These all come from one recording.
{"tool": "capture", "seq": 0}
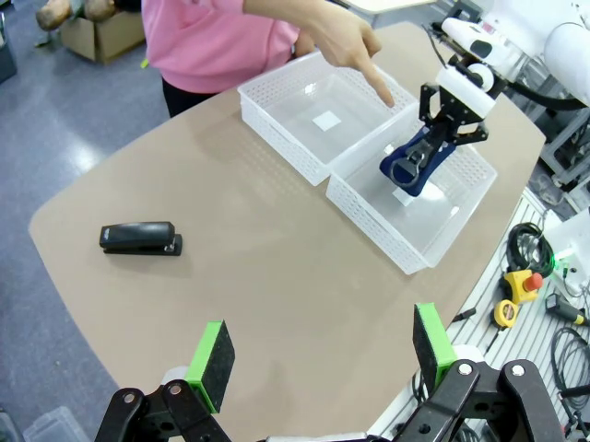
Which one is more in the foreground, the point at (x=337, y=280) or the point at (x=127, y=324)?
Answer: the point at (x=127, y=324)
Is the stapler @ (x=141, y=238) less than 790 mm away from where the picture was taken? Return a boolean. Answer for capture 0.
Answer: true
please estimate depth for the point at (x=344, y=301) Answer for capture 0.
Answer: 483 mm
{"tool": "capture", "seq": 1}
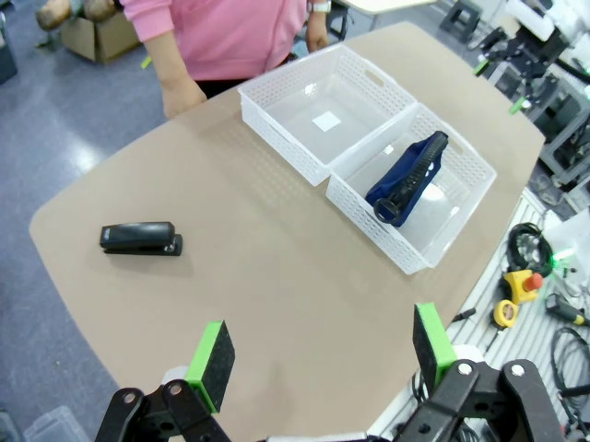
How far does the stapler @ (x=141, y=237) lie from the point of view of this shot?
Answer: 417 mm
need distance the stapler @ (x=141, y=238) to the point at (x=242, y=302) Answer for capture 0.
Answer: 165 mm
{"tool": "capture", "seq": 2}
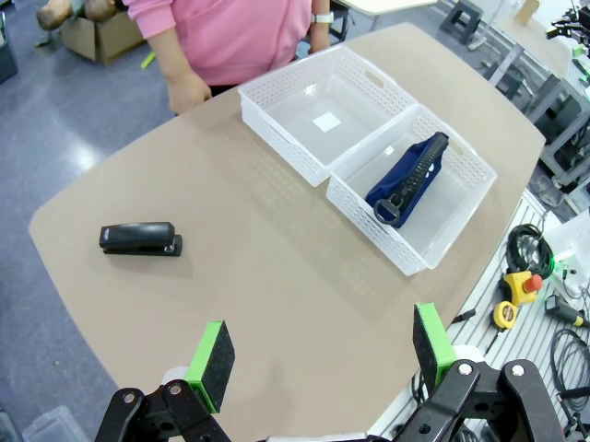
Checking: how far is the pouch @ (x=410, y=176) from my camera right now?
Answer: 492 mm
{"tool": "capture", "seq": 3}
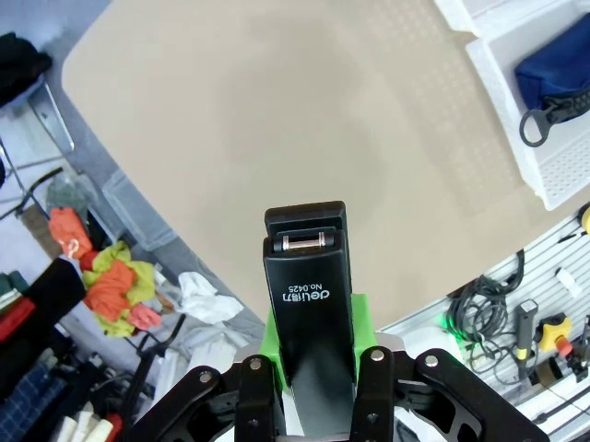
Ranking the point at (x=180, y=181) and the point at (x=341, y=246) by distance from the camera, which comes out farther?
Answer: the point at (x=180, y=181)
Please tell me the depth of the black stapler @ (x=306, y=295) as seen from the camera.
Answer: 112 mm
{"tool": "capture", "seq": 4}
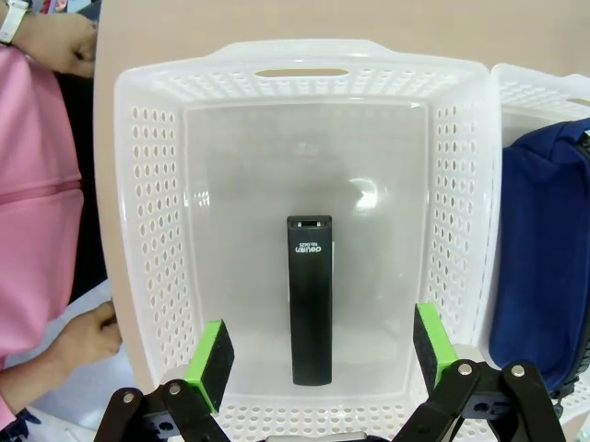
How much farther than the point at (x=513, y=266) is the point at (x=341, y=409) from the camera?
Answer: 46 mm
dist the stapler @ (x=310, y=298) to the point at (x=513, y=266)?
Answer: 165 mm
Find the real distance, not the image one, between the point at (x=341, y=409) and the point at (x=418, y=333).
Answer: 193 mm
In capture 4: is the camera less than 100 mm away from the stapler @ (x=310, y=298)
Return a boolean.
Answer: false
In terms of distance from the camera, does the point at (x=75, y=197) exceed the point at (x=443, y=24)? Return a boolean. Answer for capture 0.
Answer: true
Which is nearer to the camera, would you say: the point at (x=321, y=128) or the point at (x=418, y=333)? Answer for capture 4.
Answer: the point at (x=418, y=333)
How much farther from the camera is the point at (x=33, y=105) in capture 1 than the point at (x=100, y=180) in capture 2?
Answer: 1107 mm
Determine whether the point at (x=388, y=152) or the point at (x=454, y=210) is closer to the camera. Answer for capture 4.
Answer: the point at (x=454, y=210)
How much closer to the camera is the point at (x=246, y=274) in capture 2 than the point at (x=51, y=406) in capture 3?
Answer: 365 mm
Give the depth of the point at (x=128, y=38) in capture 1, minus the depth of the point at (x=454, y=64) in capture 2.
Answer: 887 mm
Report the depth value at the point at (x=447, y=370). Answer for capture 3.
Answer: 92 mm
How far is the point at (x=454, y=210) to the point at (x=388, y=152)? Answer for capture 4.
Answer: 65 mm
